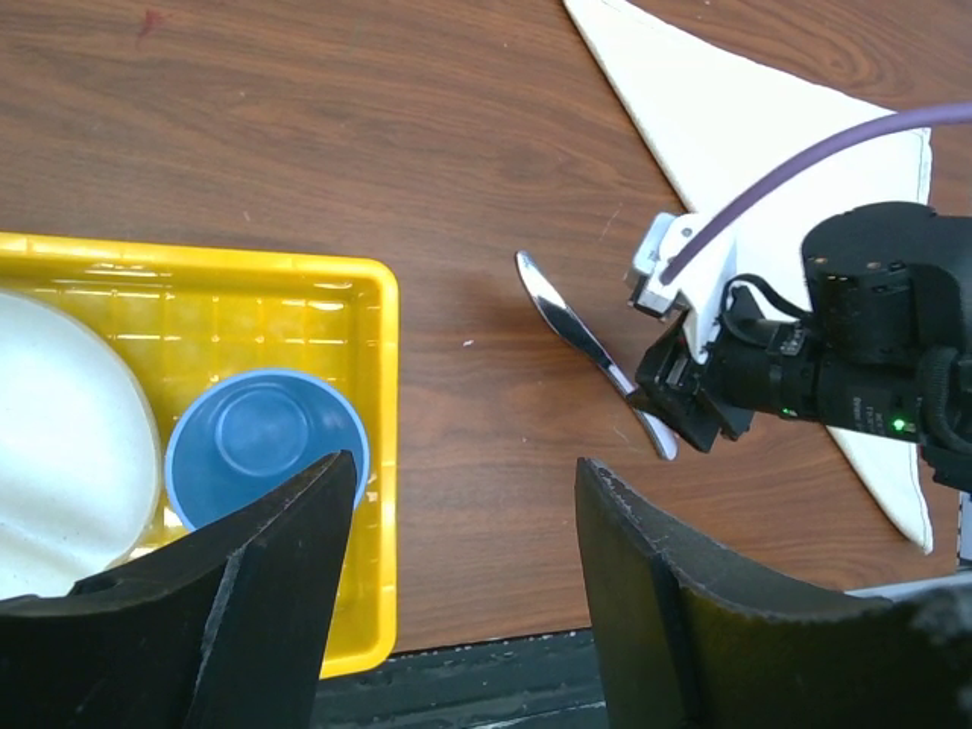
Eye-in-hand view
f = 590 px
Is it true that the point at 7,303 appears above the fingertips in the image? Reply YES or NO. YES.
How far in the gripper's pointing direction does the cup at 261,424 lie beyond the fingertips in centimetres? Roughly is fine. 15 centimetres.
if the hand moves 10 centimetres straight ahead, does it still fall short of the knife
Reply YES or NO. YES.
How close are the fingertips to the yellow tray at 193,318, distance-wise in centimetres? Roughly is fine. 29 centimetres.
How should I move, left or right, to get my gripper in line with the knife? Right.
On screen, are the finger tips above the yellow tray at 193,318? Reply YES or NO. NO.
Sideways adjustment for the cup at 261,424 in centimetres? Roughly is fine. Left by 14 centimetres.
